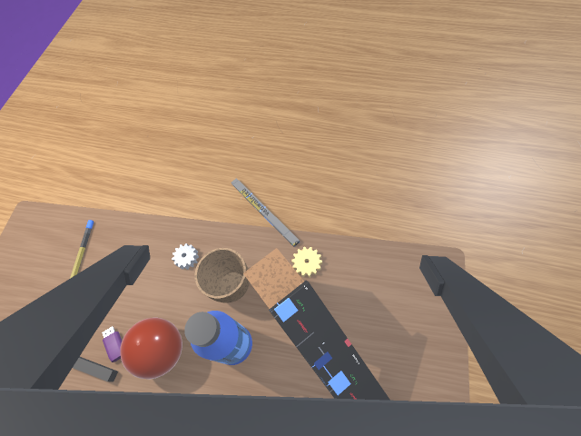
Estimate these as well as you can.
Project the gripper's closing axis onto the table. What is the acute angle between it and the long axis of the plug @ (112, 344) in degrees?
56°.
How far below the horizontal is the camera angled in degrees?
64°.
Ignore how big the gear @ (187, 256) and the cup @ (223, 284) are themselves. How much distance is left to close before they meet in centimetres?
4 centimetres.
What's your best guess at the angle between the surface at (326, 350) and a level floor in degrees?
39°.
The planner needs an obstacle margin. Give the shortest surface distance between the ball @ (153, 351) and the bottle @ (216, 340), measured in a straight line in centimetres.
3 centimetres.
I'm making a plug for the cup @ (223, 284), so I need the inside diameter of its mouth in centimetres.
6 centimetres.
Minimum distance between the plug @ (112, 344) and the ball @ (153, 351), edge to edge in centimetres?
2 centimetres.
